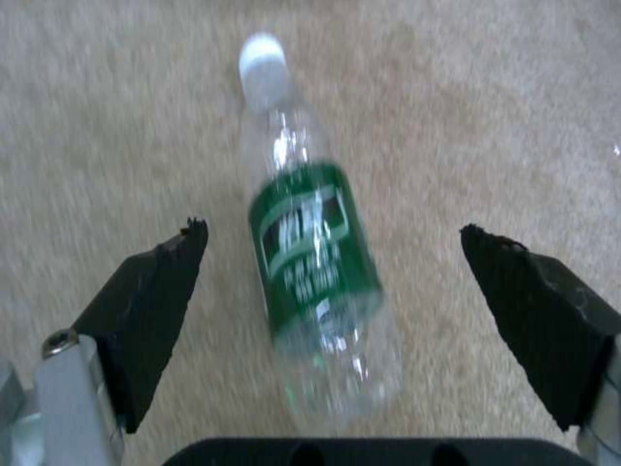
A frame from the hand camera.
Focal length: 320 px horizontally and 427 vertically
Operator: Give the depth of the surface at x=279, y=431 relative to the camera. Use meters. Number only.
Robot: 0.166
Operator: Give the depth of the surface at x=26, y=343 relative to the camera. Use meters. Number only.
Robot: 0.146
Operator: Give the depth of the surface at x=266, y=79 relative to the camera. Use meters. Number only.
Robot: 0.200
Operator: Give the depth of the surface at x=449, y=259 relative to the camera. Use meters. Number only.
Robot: 0.238
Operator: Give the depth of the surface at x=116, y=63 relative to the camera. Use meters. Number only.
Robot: 0.205
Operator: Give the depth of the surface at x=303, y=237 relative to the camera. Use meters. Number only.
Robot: 0.137
